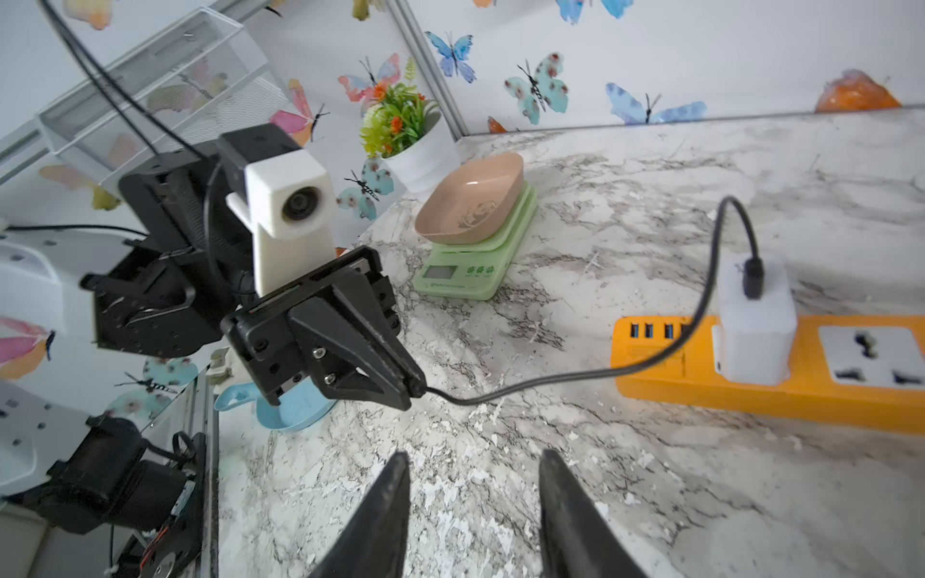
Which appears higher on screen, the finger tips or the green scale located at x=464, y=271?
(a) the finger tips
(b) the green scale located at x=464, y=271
b

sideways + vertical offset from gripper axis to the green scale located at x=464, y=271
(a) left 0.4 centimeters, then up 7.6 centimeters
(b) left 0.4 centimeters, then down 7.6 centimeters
b

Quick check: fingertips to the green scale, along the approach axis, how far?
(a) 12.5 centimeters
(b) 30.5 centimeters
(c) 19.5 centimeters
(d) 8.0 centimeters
b

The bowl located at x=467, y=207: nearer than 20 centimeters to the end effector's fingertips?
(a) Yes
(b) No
b

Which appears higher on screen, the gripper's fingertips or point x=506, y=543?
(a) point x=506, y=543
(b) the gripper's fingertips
b

